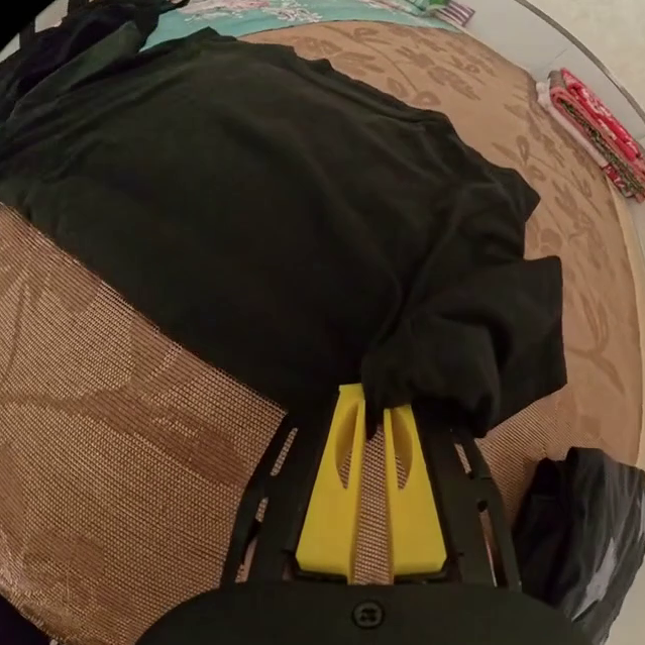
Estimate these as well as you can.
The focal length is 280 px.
From where the picture was taken, pixel (537, 447) is about 185 mm away.
A string stretched from pixel (176, 342) to pixel (313, 210) would measure 123 mm.
Pixel (176, 342) appears at a camera distance of 157 mm.
Of pixel (313, 210) and pixel (347, 140), the one sitting further away is pixel (347, 140).
Of pixel (365, 303) and pixel (197, 366), the one in front from the camera's view is pixel (197, 366).
As far as I can tell, pixel (519, 241) is 235 mm from the camera.
The vector from pixel (537, 447) to pixel (347, 140) has a length of 321 mm.
